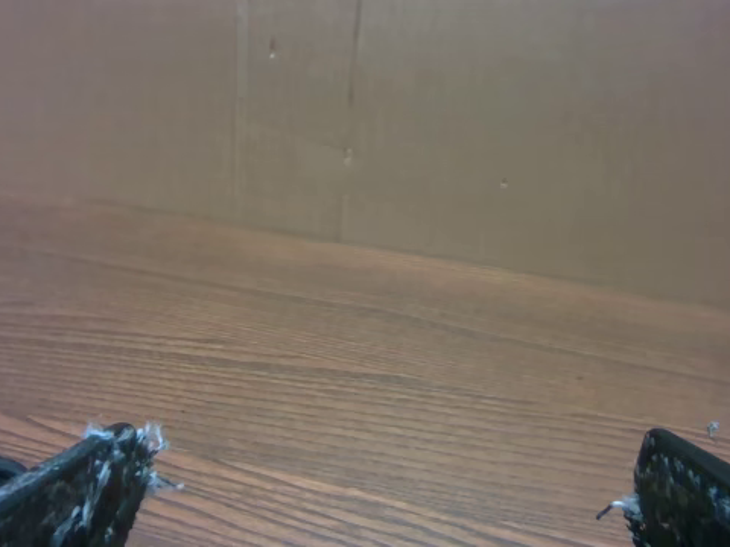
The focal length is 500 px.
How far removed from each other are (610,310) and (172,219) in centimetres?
56.2

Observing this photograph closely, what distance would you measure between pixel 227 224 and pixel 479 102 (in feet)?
1.184

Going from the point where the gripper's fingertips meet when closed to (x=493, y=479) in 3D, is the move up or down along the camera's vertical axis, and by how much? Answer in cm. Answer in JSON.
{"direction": "down", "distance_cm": 9.9}

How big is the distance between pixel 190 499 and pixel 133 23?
560 mm

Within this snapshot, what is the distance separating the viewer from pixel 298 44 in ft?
1.869

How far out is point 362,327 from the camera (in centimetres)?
47.0

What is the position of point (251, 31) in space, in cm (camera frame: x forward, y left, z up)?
(57.6, 13.0, 28.0)

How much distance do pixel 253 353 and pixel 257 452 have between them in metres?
0.111

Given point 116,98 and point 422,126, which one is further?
point 116,98

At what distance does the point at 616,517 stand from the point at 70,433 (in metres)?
0.350

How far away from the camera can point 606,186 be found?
1.805 ft

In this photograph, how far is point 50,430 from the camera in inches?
13.08

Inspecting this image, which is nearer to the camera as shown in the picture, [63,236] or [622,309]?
[622,309]

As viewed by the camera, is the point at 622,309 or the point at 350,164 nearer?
the point at 622,309

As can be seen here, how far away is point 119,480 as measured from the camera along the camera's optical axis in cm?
8.7

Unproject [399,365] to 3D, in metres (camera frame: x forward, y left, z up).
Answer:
(0.419, -0.030, -0.078)

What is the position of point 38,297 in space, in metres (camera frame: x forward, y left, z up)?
(0.478, 0.303, -0.022)

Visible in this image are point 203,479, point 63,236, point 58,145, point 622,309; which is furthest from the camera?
point 58,145

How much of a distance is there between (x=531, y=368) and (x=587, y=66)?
33.0 centimetres

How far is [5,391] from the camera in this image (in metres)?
0.363

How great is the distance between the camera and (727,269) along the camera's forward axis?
55.6 centimetres

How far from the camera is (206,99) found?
0.620m

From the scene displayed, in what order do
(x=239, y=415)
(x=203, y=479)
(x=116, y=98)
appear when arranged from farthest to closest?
(x=116, y=98), (x=239, y=415), (x=203, y=479)

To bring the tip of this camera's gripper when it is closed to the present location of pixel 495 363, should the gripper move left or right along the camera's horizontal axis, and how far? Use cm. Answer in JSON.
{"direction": "right", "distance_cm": 10.9}

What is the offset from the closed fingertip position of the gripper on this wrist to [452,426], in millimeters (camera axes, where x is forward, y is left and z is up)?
(261, -58, -77)

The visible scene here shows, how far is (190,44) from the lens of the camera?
598 mm

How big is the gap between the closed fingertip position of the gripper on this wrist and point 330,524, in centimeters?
21.7
